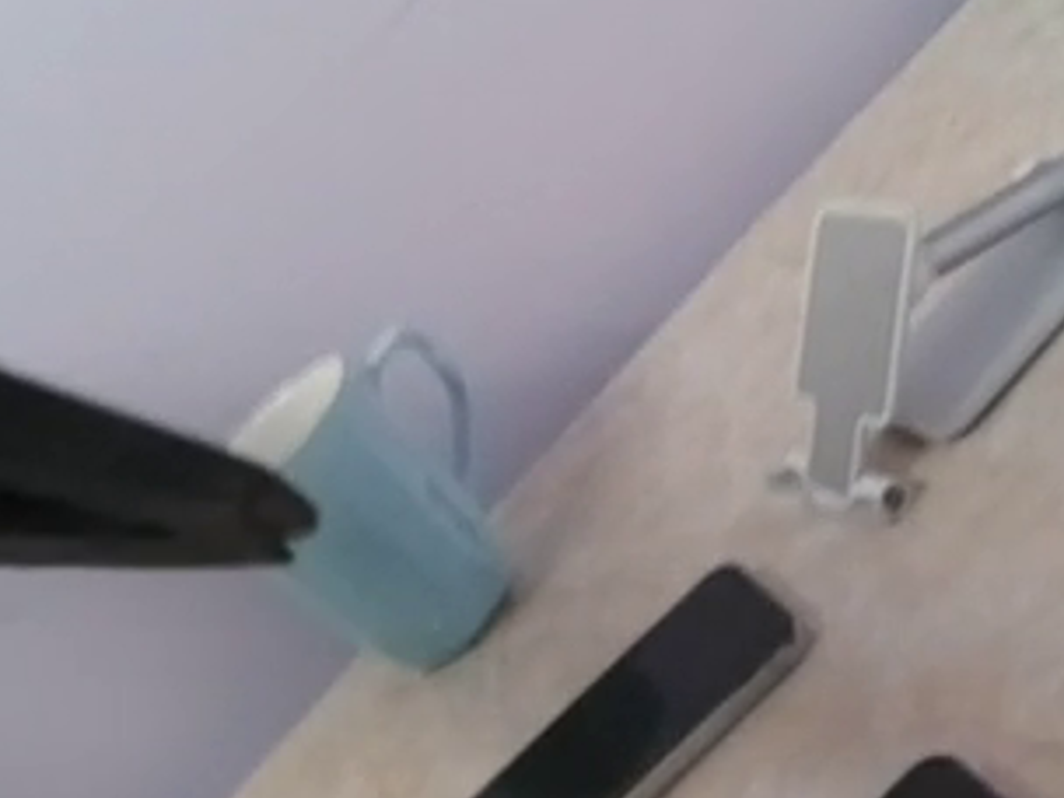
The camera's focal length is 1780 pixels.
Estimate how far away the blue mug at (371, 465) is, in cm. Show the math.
True size ≈ 13.0 cm
Edges: (322, 357), (458, 656)
Size in the image = √((458 − 322)² + (656 − 357)²) = 328 px
Depth = focal length × true size / size in the image = 1780 × 13.0 / 328 = 70.5 cm
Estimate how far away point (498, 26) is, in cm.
78.6
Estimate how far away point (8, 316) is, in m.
0.732
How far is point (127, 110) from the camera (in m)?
0.731
